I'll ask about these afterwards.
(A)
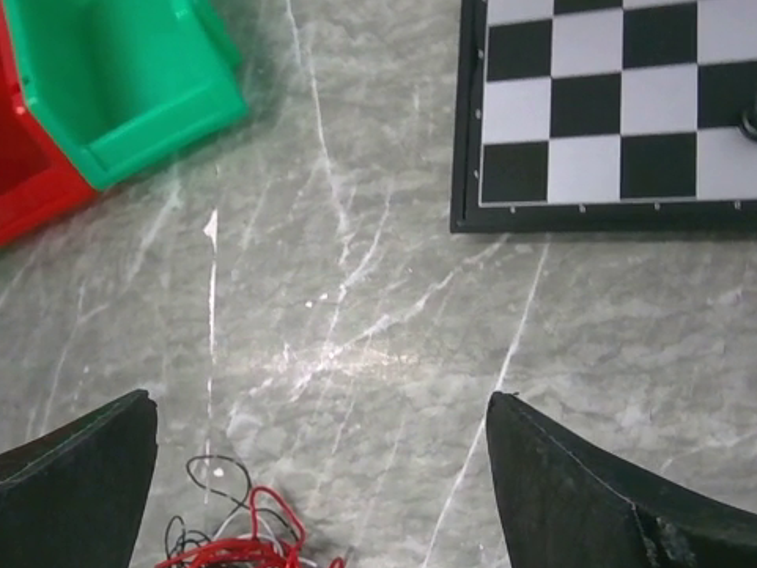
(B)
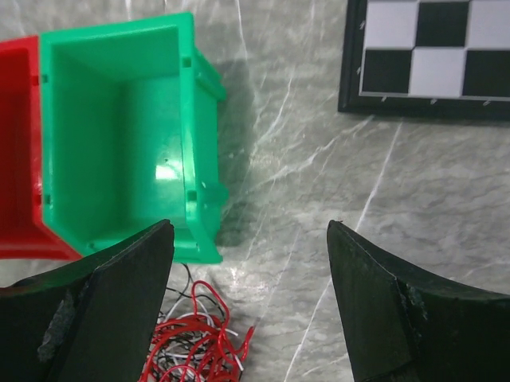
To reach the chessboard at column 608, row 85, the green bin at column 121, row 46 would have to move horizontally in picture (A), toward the right.
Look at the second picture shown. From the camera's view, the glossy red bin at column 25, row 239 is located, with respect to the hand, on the left.
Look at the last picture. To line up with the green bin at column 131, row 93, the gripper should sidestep left.
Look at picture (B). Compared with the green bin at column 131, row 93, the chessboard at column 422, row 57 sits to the right in the photo.
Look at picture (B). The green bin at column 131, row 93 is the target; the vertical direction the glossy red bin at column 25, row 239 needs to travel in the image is up.
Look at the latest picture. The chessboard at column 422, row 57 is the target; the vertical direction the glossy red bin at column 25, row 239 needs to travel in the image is up.
